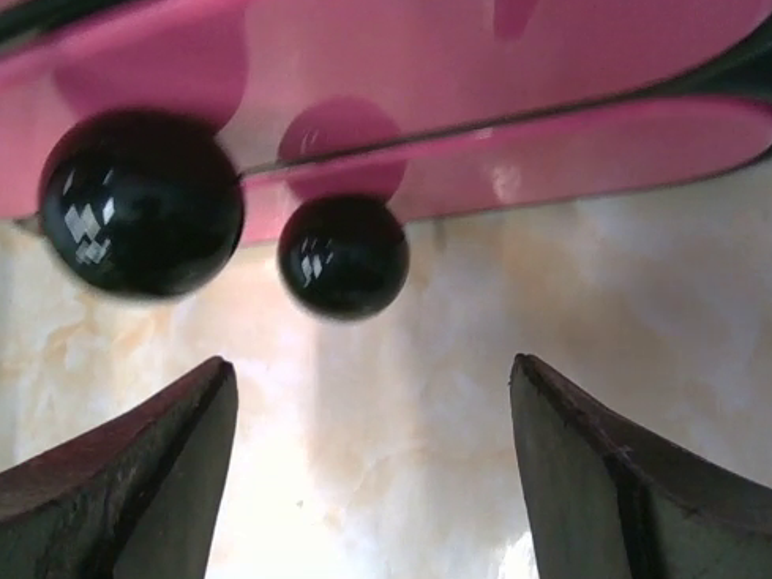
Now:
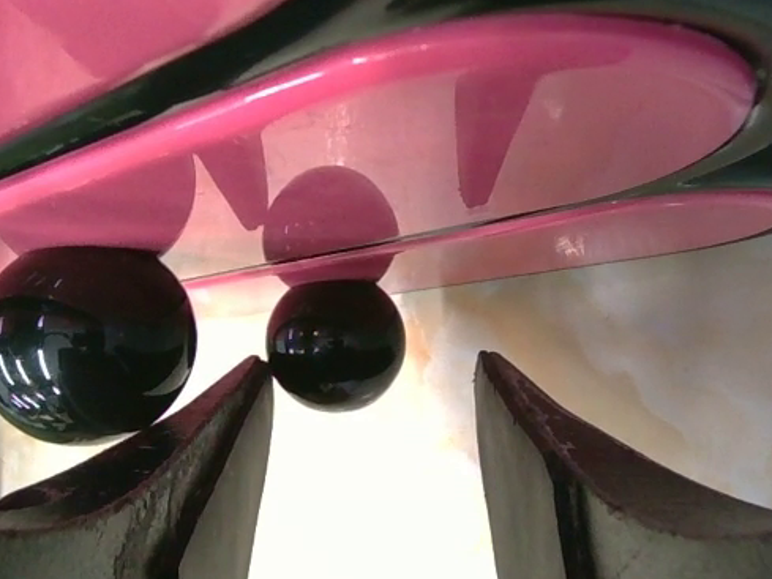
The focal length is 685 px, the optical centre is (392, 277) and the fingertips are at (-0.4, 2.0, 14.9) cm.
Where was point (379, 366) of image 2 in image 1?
[384, 280]
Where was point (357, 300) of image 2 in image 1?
[370, 213]
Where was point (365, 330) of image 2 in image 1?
[374, 243]
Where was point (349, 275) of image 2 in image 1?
[362, 186]
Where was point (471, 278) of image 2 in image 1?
[469, 207]
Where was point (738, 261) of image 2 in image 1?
[720, 201]
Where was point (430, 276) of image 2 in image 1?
[434, 200]
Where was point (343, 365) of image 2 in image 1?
[351, 276]
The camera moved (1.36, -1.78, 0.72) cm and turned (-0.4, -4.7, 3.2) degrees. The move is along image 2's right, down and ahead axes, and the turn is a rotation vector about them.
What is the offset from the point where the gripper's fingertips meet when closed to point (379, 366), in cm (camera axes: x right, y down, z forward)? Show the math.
Same point in image 1: (384, 280)
Lens distortion: small
Without the rotation = (384, 280) rotated by (0.4, 4.7, -3.2) degrees = (440, 274)
Disparity in y = 274 - 366 = -92 px
Pixels from centre = 274 - 277 = -3 px
Depth = (focal length * move down - pixels from centre * move ahead) / disparity = (685 * (-1.78) - (-3) * 0.72) / (-92) = (-1219.3 - (-2.16)) / (-92) = -1217.14 / (-92) = 13.2 cm
Right of the camera = (x - centre x) * depth / focal length = (379 - 392) * 13.2 / 685 = -0.3 cm
Down from the camera = (y - centre y) * depth / focal length = (366 - 277) * 13.2 / 685 = 1.7 cm
Offset = (right, down, depth) - fingertips = (-0.3, 1.7, 13.2) - (-0.4, 2.0, 14.9) = (0.1, -0.3, -1.7) cm
Would the fingertips close on that exact spot? maybe
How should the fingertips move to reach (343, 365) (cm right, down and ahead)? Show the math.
Same point in image 1: (351, 276)
Lens distortion: small
Without the rotation = (351, 276) rotated by (0.4, 4.7, -3.2) degrees = (407, 272)
Disparity in y = 272 - 365 = -93 px
Pixels from centre = 272 - 277 = -5 px
Depth = (focal length * move down - pixels from centre * move ahead) / disparity = (685 * (-1.78) - (-5) * 0.72) / (-93) = (-1219.3 - (-3.6)) / (-93) = -1215.7 / (-93) = 13.1 cm
Right of the camera = (x - centre x) * depth / focal length = (343 - 392) * 13.1 / 685 = -0.9 cm
Down from the camera = (y - centre y) * depth / focal length = (365 - 277) * 13.1 / 685 = 1.7 cm
Offset = (right, down, depth) - fingertips = (-0.9, 1.7, 13.1) - (-0.4, 2.0, 14.9) = (-0.5, -0.3, -1.8) cm
Would the fingertips close on that exact spot? maybe
